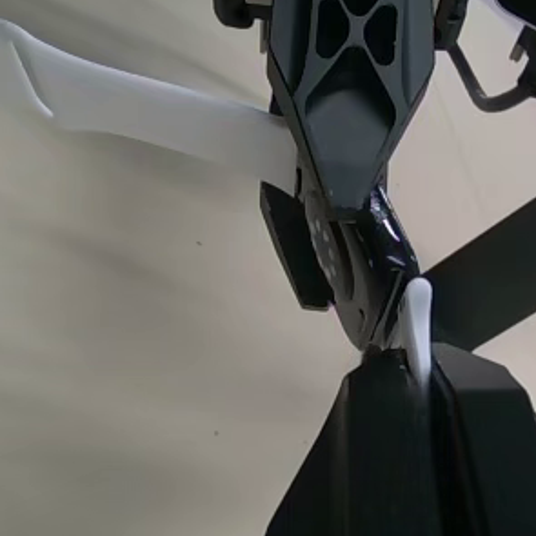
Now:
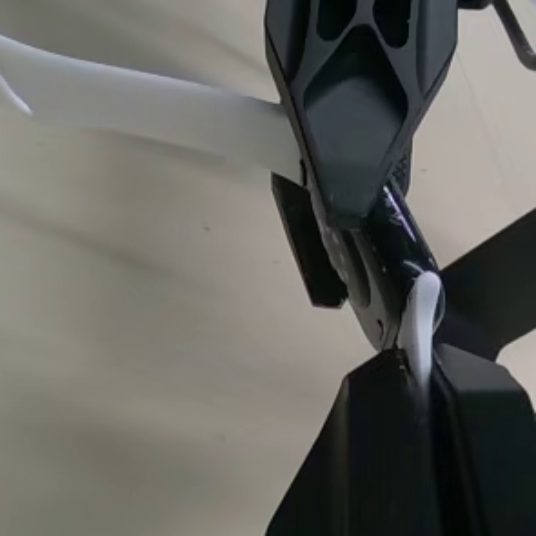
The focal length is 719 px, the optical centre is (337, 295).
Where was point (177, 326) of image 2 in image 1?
[178, 332]
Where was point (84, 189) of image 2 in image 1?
[92, 208]
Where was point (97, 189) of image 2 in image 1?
[103, 208]
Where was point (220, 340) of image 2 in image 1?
[217, 345]
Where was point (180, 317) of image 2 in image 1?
[181, 323]
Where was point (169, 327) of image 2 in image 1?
[171, 333]
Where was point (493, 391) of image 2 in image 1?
on the gripper
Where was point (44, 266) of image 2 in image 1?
[59, 278]
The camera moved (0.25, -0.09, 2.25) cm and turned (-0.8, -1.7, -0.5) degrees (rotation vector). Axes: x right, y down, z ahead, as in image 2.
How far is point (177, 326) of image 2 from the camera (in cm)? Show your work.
In image 1: (178, 332)
Lens distortion: small
With the camera's turn undone = (178, 332) rotated by (0.8, 1.7, 0.5) degrees = (200, 320)
Disparity in x = 200 - 177 = 23 px
Pixels from centre = 200 - 337 = -137 px
Depth = (focal length * move right - pixels from centre * move ahead) / disparity = (719 * 0.25 - (-137) * 2.25) / 23 = (179.75 - (-308.25)) / 23 = 488 / 23 = 21.2 cm
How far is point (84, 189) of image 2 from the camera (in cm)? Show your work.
In image 1: (92, 208)
Lens distortion: small
With the camera's turn undone = (92, 208) rotated by (0.8, 1.7, 0.5) degrees = (116, 197)
Disparity in x = 116 - 84 = 32 px
Pixels from centre = 116 - 337 = -221 px
Depth = (focal length * move right - pixels from centre * move ahead) / disparity = (719 * 0.25 - (-221) * 2.25) / 32 = (179.75 - (-497.25)) / 32 = 677 / 32 = 21.2 cm
